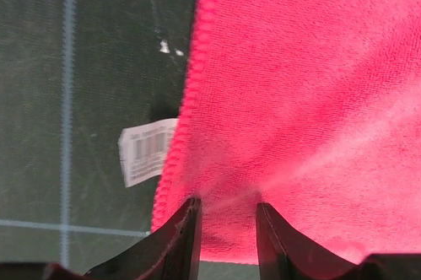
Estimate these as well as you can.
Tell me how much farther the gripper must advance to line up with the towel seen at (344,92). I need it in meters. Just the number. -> 0.031
